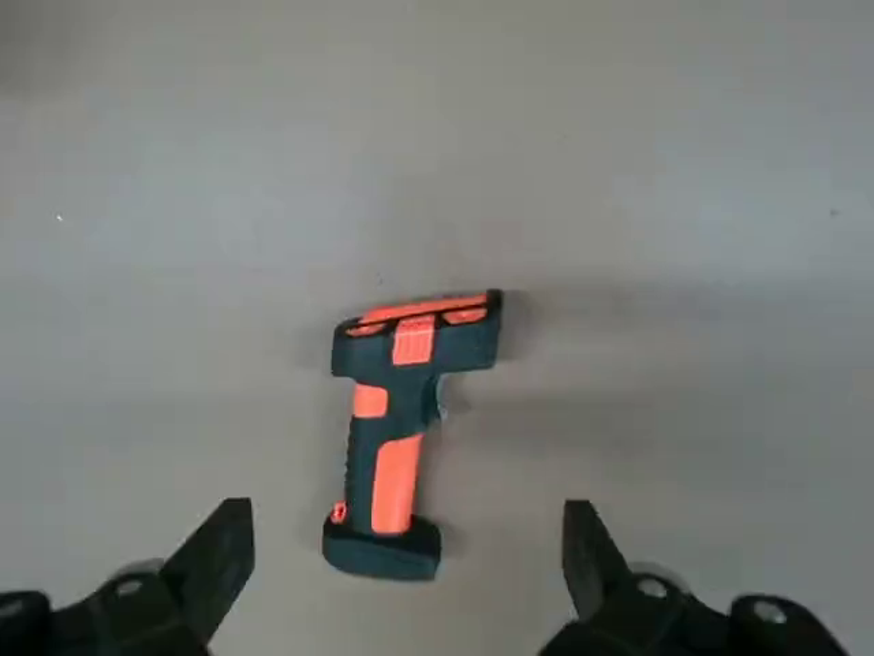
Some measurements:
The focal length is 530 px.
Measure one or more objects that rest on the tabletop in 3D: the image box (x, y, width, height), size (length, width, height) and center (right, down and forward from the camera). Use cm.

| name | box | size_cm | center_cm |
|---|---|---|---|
| orange and black cordless screwdriver | [322, 290, 181, 291] | [19.3, 8.9, 6.3] | [-2.4, 6.7, 32.9] |

